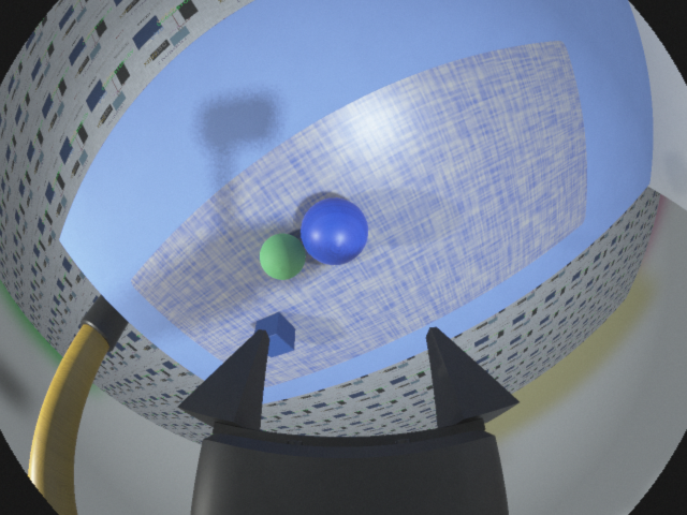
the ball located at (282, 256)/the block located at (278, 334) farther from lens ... the block
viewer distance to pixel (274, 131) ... 176 mm
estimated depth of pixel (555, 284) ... 1447 mm
